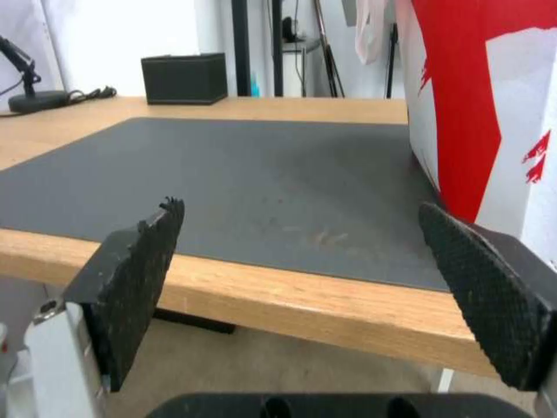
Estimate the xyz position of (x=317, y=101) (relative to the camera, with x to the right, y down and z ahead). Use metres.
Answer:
(0.099, -0.214, 0.759)

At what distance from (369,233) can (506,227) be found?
0.356 feet

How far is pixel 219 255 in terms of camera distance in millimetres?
262

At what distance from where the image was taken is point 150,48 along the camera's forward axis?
2.927 feet

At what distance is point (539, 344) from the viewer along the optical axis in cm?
7.0

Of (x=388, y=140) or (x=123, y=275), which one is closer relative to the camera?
(x=123, y=275)

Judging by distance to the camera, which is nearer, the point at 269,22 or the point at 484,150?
the point at 484,150

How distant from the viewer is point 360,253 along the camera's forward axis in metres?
0.26

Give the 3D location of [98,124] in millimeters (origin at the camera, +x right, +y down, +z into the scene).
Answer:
(-424, -145, 656)

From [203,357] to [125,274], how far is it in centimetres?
123.1

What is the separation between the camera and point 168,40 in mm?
870

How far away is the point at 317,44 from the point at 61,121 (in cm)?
219.9

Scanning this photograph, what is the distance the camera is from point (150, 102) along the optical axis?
807 millimetres

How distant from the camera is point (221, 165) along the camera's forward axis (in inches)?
16.61

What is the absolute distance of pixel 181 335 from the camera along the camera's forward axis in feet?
4.19

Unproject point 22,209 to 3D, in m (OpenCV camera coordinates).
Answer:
(-0.307, 0.002, 0.336)

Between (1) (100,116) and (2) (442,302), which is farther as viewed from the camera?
(1) (100,116)

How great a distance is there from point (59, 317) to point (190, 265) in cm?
19.6

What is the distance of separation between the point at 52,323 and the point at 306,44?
2.11 metres

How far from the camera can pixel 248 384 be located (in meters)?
1.09

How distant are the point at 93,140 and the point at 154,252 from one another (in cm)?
55.9

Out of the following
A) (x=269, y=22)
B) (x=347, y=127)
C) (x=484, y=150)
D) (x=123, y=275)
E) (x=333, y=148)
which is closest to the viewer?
(x=123, y=275)

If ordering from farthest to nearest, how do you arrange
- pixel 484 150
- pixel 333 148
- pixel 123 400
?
pixel 123 400 → pixel 333 148 → pixel 484 150
